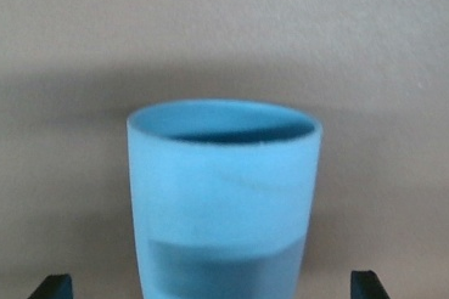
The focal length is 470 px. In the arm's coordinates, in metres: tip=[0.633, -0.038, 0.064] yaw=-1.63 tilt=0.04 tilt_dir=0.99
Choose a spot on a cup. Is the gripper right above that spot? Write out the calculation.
Cup: pixel (220, 235)
Going straight down, the gripper lands at: (214, 274)
Error right in the image ≈ 0.003 m
Error up in the image ≈ 0.015 m
Image right, in the arm's axes = (cos(yaw), sin(yaw)) = (cos(-1.63), sin(-1.63)) = (-0.059, -0.998)
Image up, in the arm's axes = (-sin(yaw), cos(yaw)) = (0.998, -0.059)
Move = error right × image right + error up × image up = 0.003 × (-0.059, -0.998) + 0.015 × (0.998, -0.059) = (0.015, -0.004) m
Target = tip + move = (0.633, -0.038) + (0.015, -0.004) = (0.648, -0.042) m
Distance to move = √(0.015² + (-0.004)²) = 0.016 m
Lined up (within 0.02 m)? 0.016 < 0.02, so yes
